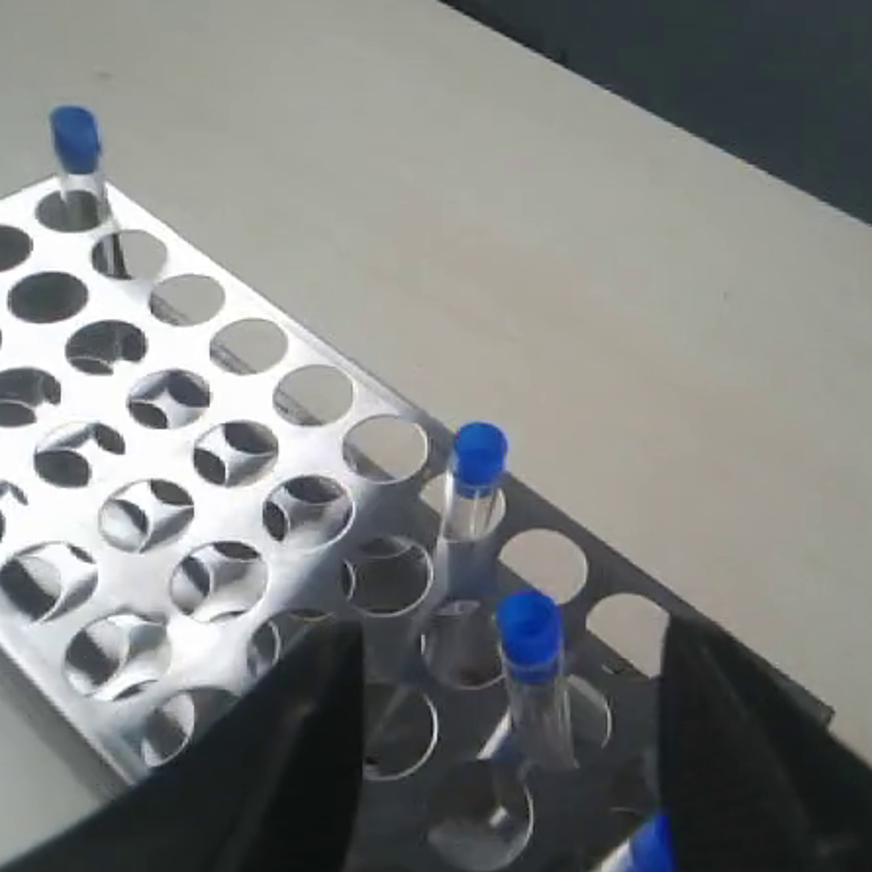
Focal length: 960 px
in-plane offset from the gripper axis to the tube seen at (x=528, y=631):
0.3 centimetres to the right; 2.7 centimetres down
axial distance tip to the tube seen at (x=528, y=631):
5.5 centimetres
